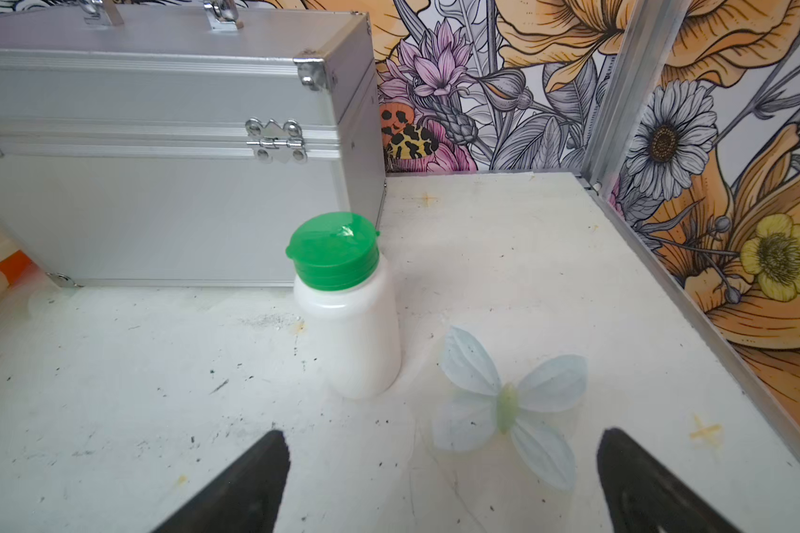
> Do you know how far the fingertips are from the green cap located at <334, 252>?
9.1 centimeters.
